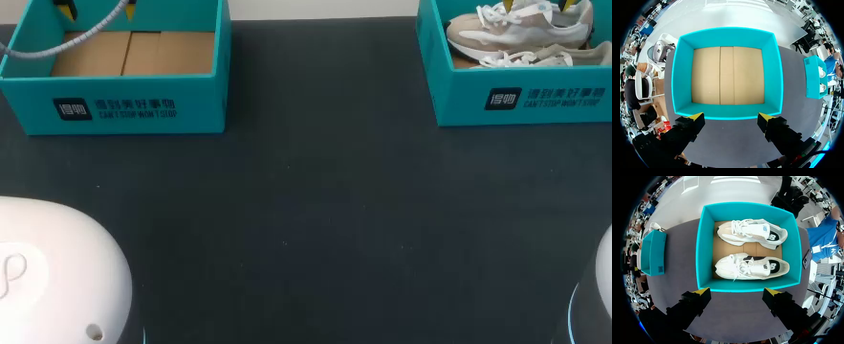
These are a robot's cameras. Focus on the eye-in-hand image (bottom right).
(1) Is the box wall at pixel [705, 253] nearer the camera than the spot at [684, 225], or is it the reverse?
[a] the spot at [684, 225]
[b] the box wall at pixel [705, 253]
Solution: b
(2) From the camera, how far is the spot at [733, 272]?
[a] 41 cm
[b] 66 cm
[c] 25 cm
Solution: c
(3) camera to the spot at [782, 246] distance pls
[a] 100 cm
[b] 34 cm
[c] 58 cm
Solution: b
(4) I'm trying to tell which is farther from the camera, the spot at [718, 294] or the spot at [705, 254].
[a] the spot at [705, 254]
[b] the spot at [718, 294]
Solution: b
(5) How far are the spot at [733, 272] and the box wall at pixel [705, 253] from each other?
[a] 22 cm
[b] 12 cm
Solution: b
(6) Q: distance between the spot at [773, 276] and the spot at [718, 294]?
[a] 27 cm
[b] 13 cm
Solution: a
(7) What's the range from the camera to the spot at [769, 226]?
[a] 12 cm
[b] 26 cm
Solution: b
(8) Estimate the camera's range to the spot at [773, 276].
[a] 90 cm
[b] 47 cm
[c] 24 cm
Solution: c
